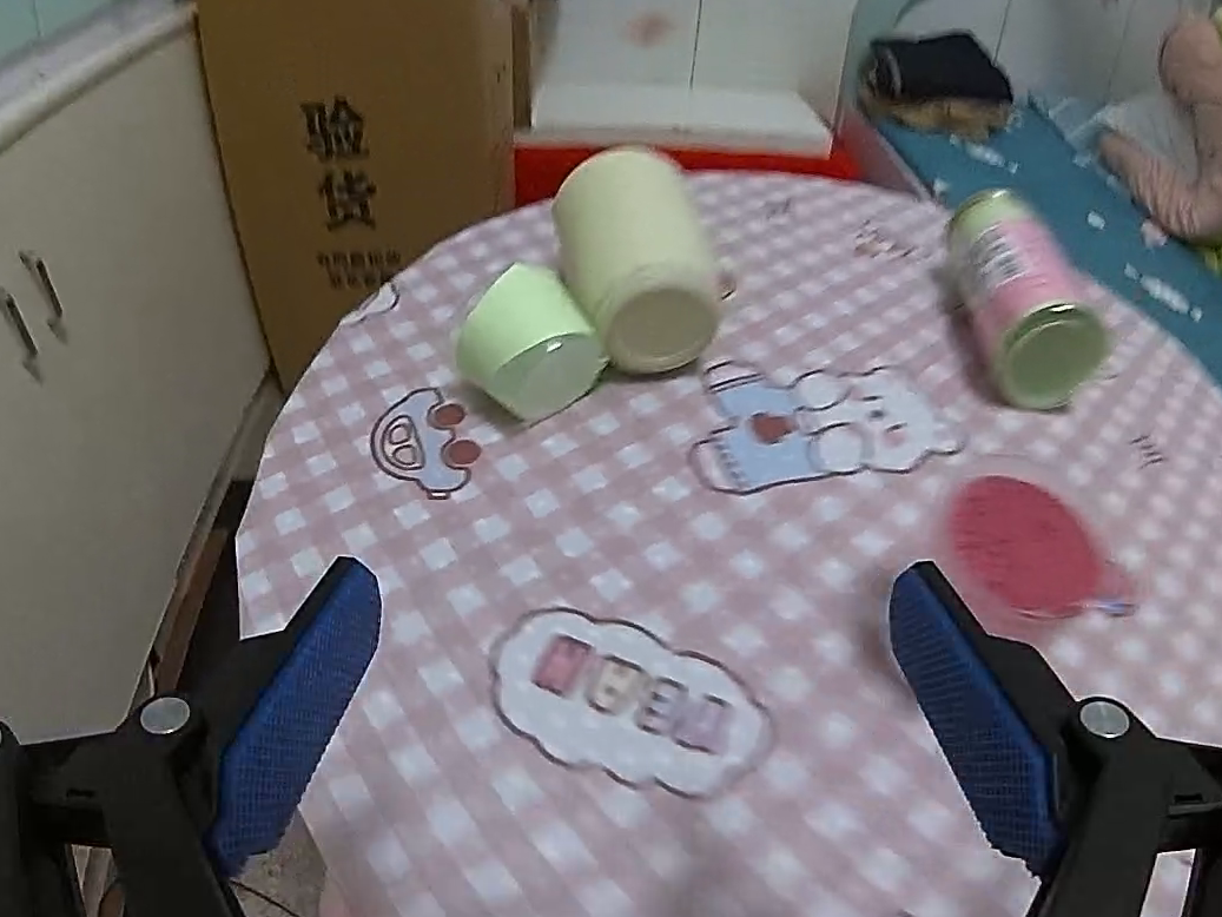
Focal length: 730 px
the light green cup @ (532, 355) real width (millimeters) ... 66
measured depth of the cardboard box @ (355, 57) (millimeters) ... 904
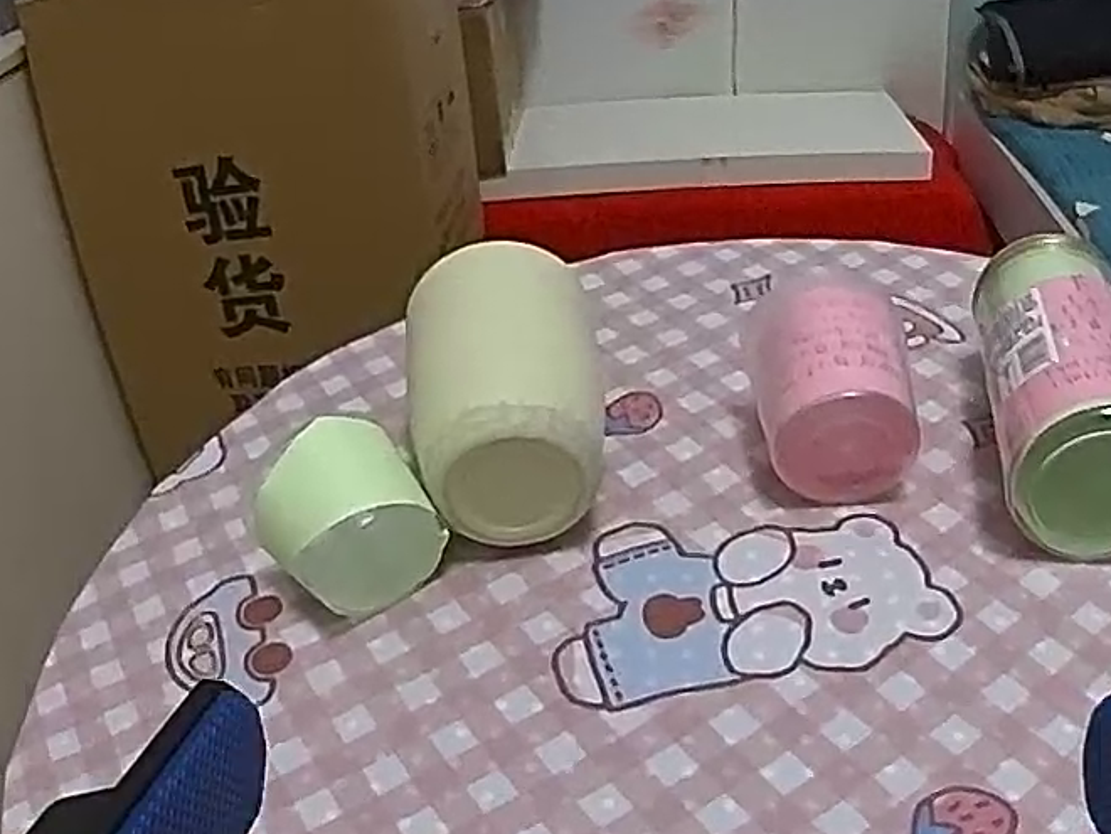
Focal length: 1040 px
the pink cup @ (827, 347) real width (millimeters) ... 57
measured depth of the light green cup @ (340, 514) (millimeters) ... 324
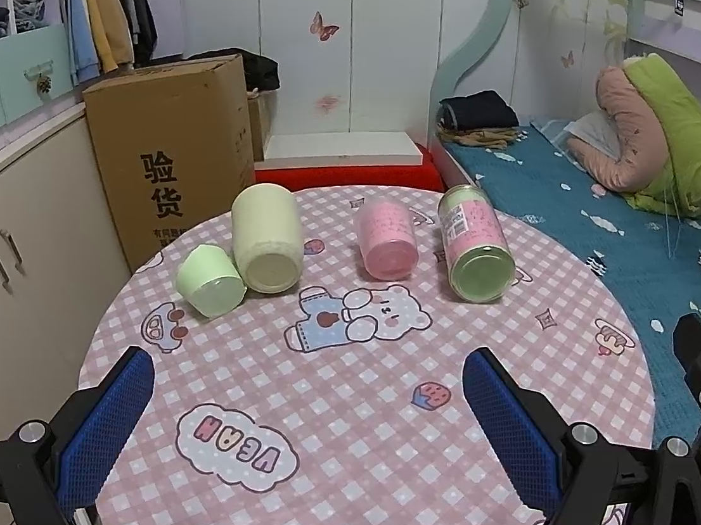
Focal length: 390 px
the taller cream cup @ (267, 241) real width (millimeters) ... 70
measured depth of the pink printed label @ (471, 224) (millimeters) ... 368
